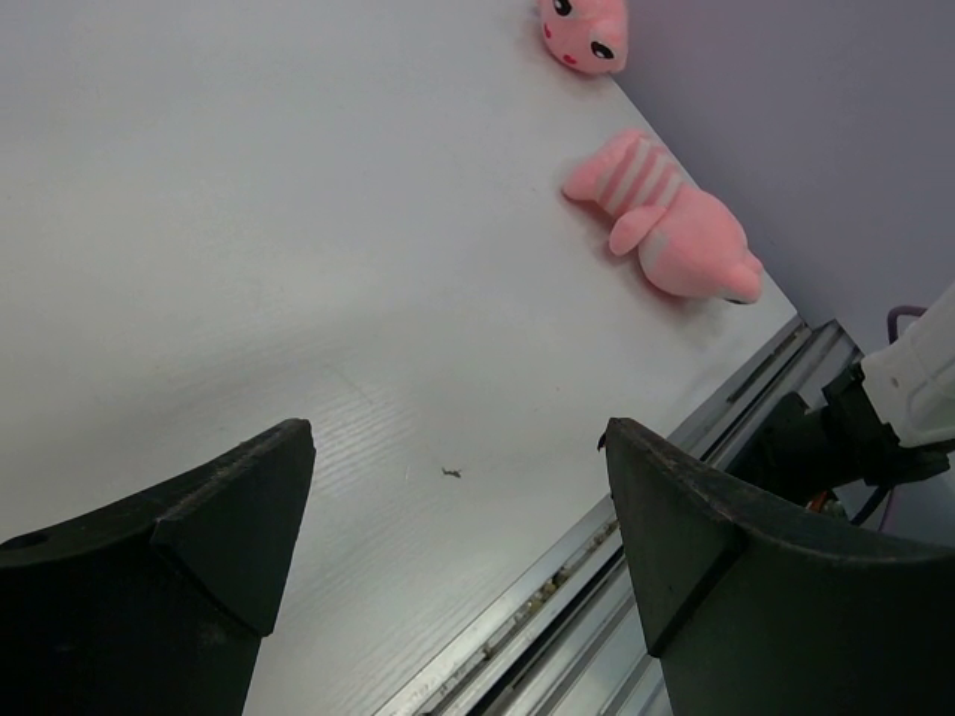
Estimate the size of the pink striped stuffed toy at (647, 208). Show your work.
Real size ≈ 18.5 cm
Edges: (593, 156), (745, 303)
Size in the image = sqrt((745 - 593)^2 + (303 - 156)^2) = 211 px
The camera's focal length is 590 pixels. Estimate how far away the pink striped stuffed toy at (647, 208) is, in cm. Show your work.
Depth = focal length * real size / size in the image = 590 * 18.5 / 211 = 51.7 cm
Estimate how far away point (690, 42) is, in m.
0.704
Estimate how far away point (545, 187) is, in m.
0.532
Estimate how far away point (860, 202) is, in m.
0.649
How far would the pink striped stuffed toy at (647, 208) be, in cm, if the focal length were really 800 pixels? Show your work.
Depth = focal length * real size / size in the image = 800 * 18.5 / 211 = 70.1 cm
